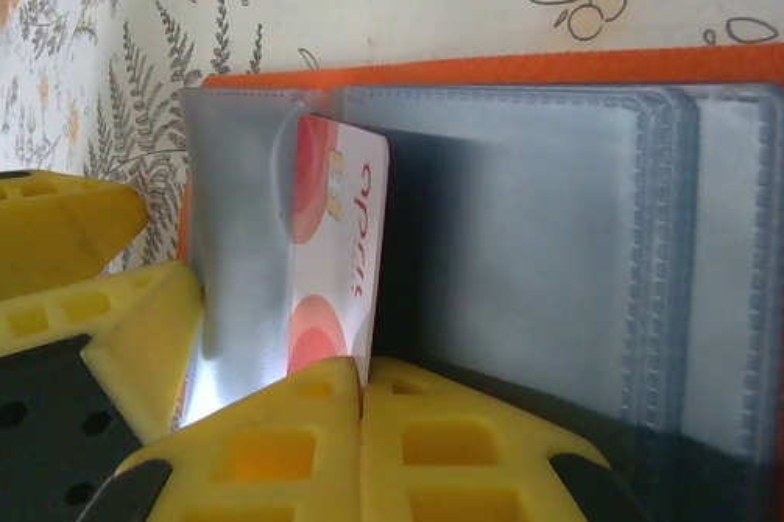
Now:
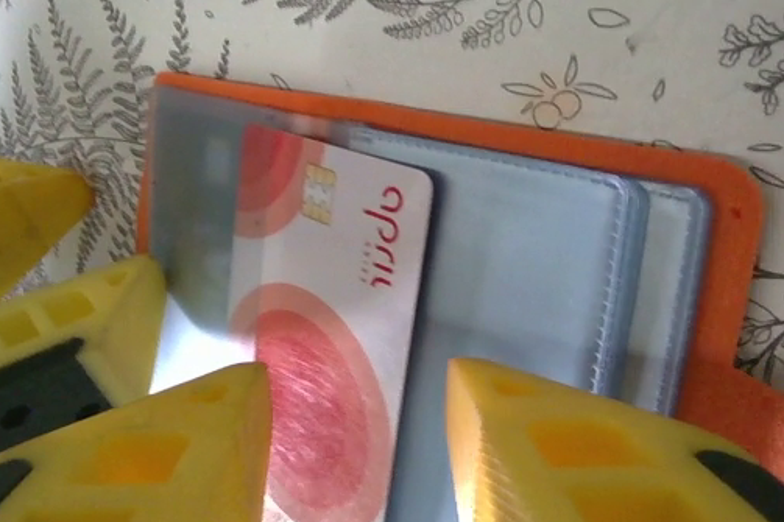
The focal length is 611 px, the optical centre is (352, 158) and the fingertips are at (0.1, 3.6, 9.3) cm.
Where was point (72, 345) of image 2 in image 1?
[78, 340]
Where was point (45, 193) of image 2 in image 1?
[100, 206]
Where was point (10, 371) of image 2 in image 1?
[10, 361]
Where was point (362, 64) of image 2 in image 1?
[382, 16]
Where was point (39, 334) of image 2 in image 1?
[49, 328]
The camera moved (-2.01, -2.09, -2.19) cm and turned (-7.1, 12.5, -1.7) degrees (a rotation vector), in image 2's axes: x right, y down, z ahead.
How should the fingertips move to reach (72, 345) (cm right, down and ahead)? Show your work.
Match in image 1: (78, 340)
Lens distortion: small
With the camera's turn undone = (78, 340) rotated by (7.1, -12.5, 1.7) degrees = (-96, 268)
Shift in x = -96 - 72 = -168 px
Pixels from centre = -96 - 352 = -448 px
Depth = (focal length × move right - pixels from centre × move ahead) / shift = (611 × (-2.01) - (-448) × (-2.19)) / (-168) = (-1228.11 - 981.12) / (-168) = -2209.23 / (-168) = 13.2 cm
Right of the camera = (x - centre x) × depth / focal length = (72 - 352) × 13.2 / 611 = -6.0 cm
Down from the camera = (y - centre y) × depth / focal length = (345 - 158) × 13.2 / 611 = 4.0 cm
From the fingertips = (right, down, depth) - fingertips = (-6.0, 4.0, 13.2) - (0.1, 3.6, 9.3) = (-6.1, 0.4, 3.9) cm
Between the fingers? no
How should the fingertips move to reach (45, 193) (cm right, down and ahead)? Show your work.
Match in image 1: (100, 206)
Lens distortion: small
With the camera's turn undone = (100, 206) rotated by (7.1, -12.5, 1.7) degrees = (-74, 121)
Shift in x = -74 - 45 = -119 px
Pixels from centre = -74 - 352 = -426 px
Depth = (focal length × move right - pixels from centre × move ahead) / shift = (611 × (-2.01) - (-426) × (-2.19)) / (-119) = (-1228.11 - 932.94) / (-119) = -2161.05 / (-119) = 18.2 cm
Right of the camera = (x - centre x) × depth / focal length = (45 - 352) × 18.2 / 611 = -9.1 cm
Down from the camera = (y - centre y) × depth / focal length = (193 - 158) × 18.2 / 611 = 1.0 cm
From the fingertips = (right, down, depth) - fingertips = (-9.1, 1.0, 18.2) - (0.1, 3.6, 9.3) = (-9.2, -2.6, 8.9) cm
Between the fingers? no
